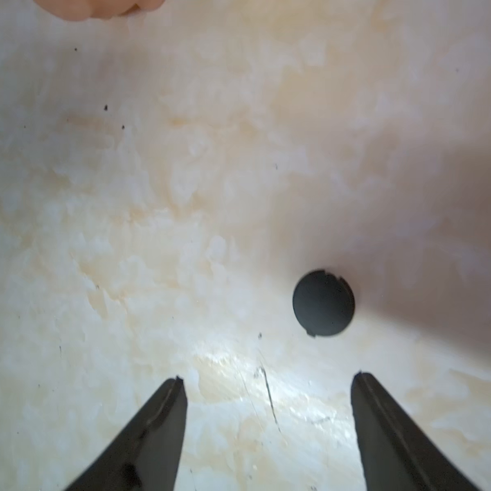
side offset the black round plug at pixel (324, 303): 31 mm right
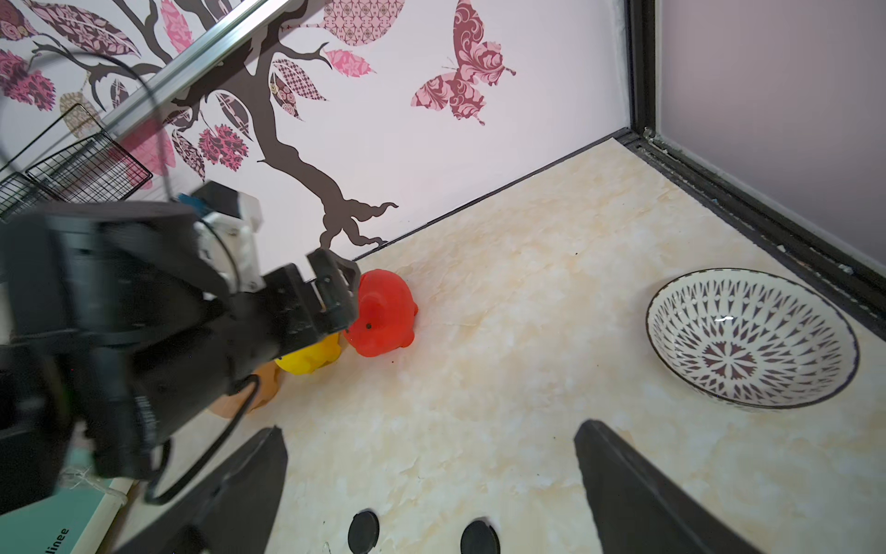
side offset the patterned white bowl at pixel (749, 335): 276 mm right
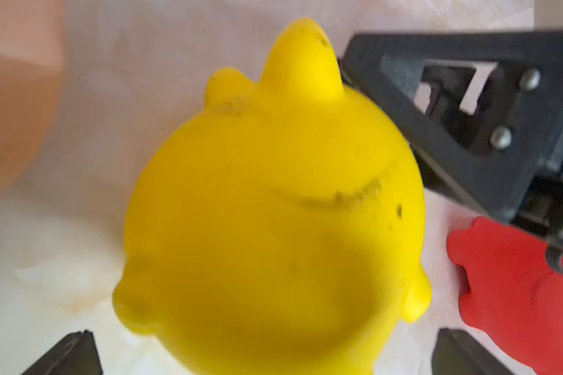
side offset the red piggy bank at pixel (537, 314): 186 mm right
